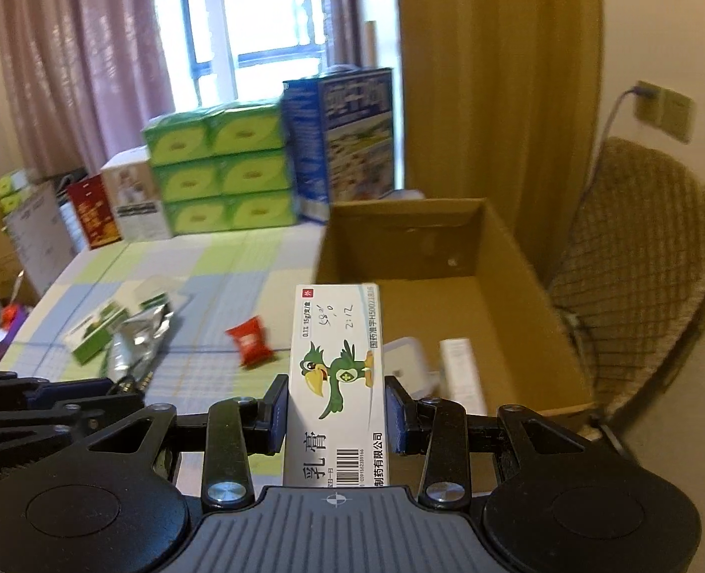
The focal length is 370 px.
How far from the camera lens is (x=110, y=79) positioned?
4.007 ft

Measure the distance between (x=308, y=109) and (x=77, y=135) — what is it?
1479 mm

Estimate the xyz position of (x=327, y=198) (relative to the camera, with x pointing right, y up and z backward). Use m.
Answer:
(-0.044, 0.159, -0.661)

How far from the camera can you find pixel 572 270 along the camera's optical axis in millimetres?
799

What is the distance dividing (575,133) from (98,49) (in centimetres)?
182.7

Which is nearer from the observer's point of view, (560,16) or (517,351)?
(517,351)

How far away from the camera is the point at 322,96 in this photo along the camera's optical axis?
551 mm

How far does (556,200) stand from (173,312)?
904 mm

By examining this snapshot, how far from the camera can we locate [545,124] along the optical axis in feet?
2.398

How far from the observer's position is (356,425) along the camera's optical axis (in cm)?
12.1

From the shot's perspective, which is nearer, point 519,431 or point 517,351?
point 519,431

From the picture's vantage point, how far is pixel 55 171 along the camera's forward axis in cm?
146.9

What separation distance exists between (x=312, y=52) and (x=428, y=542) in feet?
10.789

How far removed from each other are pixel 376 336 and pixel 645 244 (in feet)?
2.307

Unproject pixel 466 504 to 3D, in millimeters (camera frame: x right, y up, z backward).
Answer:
(20, -37, -54)

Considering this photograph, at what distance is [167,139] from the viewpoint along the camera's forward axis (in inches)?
23.05

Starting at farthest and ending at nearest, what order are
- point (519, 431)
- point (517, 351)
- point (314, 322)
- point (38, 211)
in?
point (38, 211), point (517, 351), point (314, 322), point (519, 431)

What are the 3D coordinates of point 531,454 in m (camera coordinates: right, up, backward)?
(0.037, -0.034, -0.065)

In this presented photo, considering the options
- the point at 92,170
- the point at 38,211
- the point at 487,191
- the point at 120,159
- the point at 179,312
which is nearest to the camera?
the point at 179,312

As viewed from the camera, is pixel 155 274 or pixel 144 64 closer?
pixel 155 274

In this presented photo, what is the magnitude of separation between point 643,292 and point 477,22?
62.5 centimetres

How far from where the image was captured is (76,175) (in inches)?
51.36

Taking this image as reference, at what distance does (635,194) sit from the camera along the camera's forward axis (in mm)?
576
